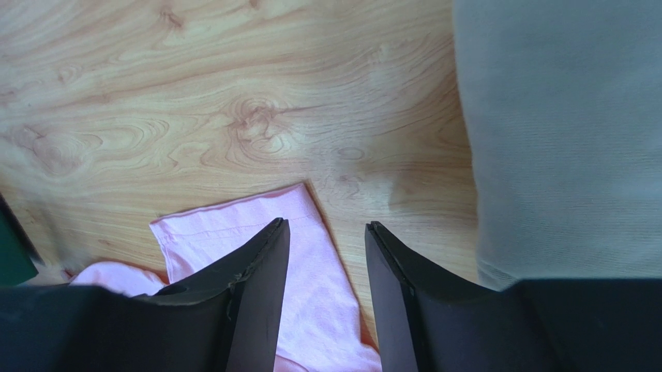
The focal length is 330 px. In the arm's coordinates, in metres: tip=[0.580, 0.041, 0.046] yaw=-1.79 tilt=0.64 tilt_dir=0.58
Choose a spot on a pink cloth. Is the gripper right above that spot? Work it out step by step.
Pink cloth: at (203, 233)
Where the gripper would land: (348, 200)
Error right in the picture: about -0.122 m
Error up in the picture: about -0.060 m
Picture right, in the arm's axes = (cos(yaw), sin(yaw)) = (cos(-1.79), sin(-1.79)) = (-0.217, -0.976)
Picture up, in the arm's axes = (-sin(yaw), cos(yaw)) = (0.976, -0.217)
Move = error right * picture right + error up * picture up = -0.122 * (-0.217, -0.976) + (-0.060) * (0.976, -0.217) = (-0.032, 0.132) m
Goal = tip + move = (0.580, 0.041) + (-0.032, 0.132) = (0.548, 0.173) m
Distance to move = sqrt((-0.032)^2 + 0.132^2) = 0.136 m
Lined up (within 0.02 m)? 0.136 >= 0.02, so no
